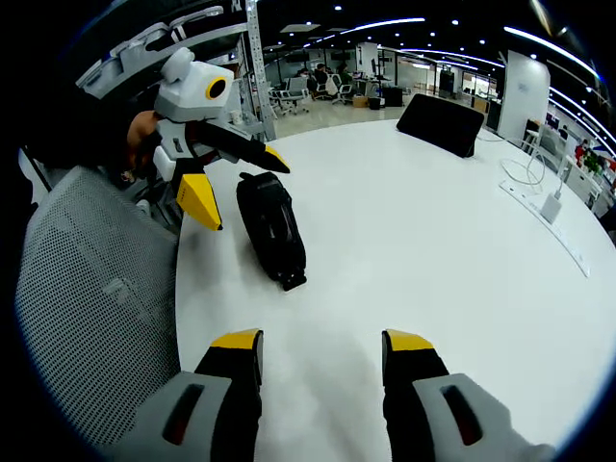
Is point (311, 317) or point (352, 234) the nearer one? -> Point (311, 317) is closer to the camera.
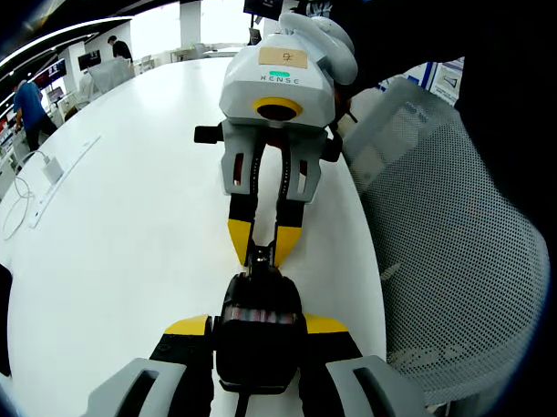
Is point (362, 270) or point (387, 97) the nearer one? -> Point (362, 270) is closer to the camera.
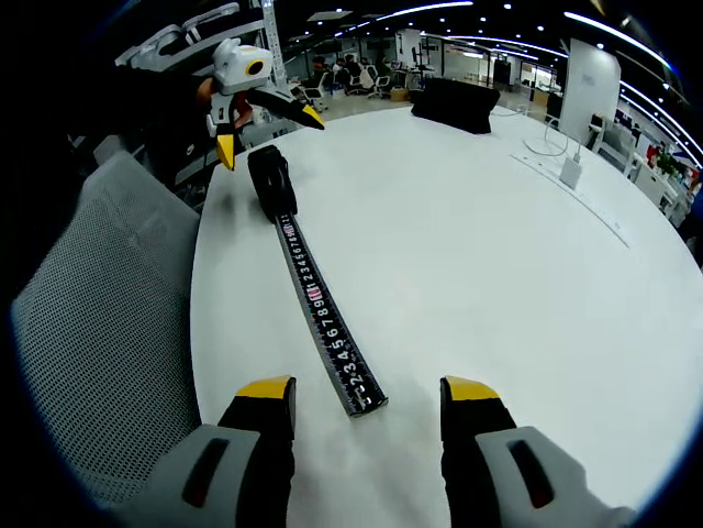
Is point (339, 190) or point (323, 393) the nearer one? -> Point (323, 393) is closer to the camera.
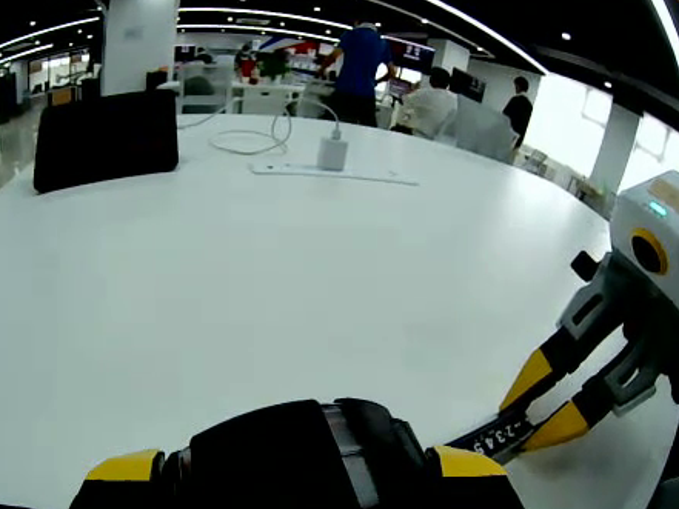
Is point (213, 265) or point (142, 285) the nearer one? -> Point (142, 285) is closer to the camera.
